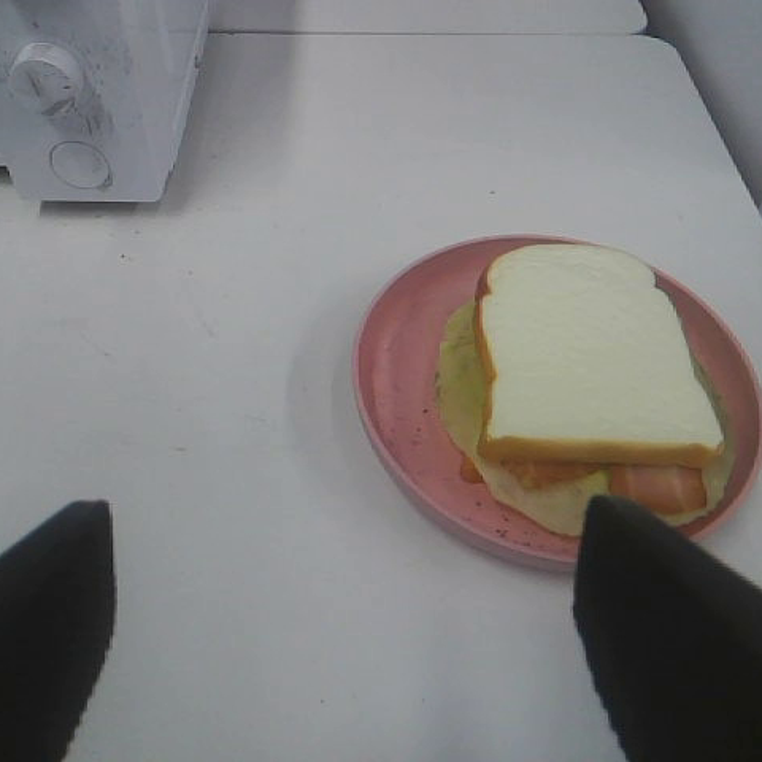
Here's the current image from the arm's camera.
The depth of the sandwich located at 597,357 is 0.390m.
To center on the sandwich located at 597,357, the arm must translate right.
